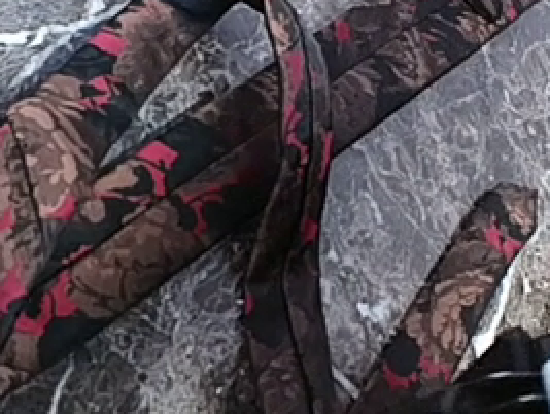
The range offset of the surface at (489, 326) beyond the surface at (202, 198) is 78 millimetres.
From the lens, the surface at (433, 221) is about 330 millimetres away.
The z-distance from the camera to the surface at (62, 221) is 181 millimetres.
In this image, the depth of the surface at (398, 186) is roughly 325 millimetres.
The surface at (310, 342) lies at roughly 241 millimetres from the camera.
